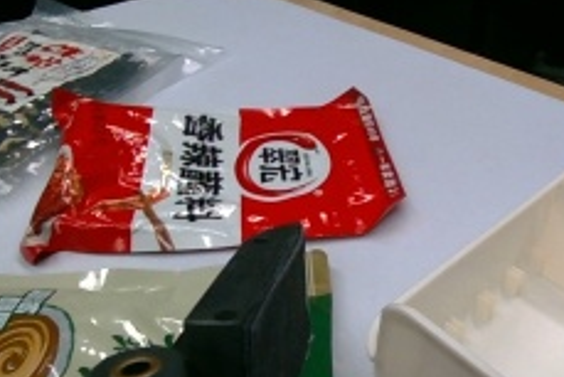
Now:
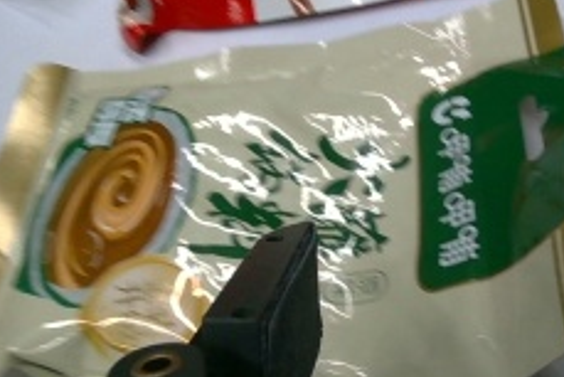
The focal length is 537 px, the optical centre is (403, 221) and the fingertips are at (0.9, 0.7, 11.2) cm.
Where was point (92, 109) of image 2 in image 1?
out of view
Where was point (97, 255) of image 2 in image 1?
out of view
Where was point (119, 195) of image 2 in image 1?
[8, 365]
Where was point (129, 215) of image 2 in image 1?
out of view
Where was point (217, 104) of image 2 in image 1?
[93, 306]
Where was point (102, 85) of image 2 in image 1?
[0, 284]
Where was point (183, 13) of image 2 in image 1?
[73, 240]
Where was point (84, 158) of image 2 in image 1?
out of view
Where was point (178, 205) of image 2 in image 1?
[53, 374]
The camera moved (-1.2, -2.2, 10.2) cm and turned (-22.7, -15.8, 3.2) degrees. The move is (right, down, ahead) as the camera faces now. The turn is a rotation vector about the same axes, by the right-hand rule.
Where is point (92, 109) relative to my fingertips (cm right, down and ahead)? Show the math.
Same point in image 1: out of view, so can't triangulate
Depth by eye ≈ 17.6 cm
Right of the camera = (x − centre x) × depth / focal length = (92 − 403) × 17.6 / 537 = -10.2 cm
Down from the camera = (y − centre y) × depth / focal length = (109 − 221) × 17.6 / 537 = -3.7 cm
Offset = (right, down, depth) − fingertips = (-10.2, -3.7, 17.6) − (0.9, 0.7, 11.2) = (-11.1, -4.4, 6.4) cm
Would closing now pinch that exact spot? no
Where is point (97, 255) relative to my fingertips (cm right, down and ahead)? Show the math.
Same point in image 1: out of view, so can't triangulate
Depth by eye ≈ 13.8 cm
Right of the camera = (x − centre x) × depth / focal length = (97 − 403) × 13.8 / 537 = -7.9 cm
Down from the camera = (y − centre y) × depth / focal length = (255 − 221) × 13.8 / 537 = 0.9 cm
Offset = (right, down, depth) − fingertips = (-7.9, 0.9, 13.8) − (0.9, 0.7, 11.2) = (-8.8, 0.2, 2.6) cm
Would closing now pinch that exact spot? no
